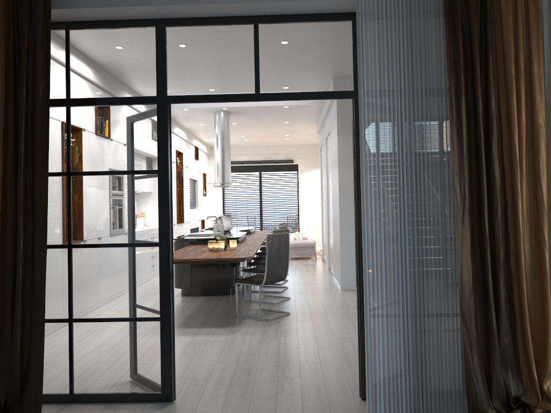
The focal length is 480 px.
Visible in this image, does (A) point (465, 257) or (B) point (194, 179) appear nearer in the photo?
(A) point (465, 257)

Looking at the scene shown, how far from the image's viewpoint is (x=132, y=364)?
3349 mm

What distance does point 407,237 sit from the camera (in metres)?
3.04

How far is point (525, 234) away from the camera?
117 inches

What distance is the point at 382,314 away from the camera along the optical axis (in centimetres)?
306

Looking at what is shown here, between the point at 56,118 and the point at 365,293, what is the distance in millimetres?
2468

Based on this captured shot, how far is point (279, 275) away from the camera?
230 inches

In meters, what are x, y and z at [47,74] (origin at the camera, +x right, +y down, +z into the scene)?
(-1.45, -0.76, 3.04)

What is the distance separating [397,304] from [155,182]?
6.02 feet

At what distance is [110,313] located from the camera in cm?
336

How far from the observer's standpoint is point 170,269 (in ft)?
10.9

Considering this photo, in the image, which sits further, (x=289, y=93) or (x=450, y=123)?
(x=289, y=93)

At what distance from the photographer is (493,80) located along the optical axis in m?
3.00

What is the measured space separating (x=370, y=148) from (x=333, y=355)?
6.97ft

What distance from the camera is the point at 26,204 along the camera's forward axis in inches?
120

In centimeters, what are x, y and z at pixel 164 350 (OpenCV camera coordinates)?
(-78, 109, 333)

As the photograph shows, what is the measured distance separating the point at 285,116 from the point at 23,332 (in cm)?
837

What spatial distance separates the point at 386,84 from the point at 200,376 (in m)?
2.64

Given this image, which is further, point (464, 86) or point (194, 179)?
point (194, 179)

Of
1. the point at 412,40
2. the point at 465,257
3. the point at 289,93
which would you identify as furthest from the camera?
the point at 289,93

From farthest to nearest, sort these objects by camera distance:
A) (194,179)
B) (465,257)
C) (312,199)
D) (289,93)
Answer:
(312,199) → (194,179) → (289,93) → (465,257)

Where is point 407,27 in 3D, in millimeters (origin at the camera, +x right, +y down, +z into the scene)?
(856, -1078, 3090)

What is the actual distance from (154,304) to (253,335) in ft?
6.20
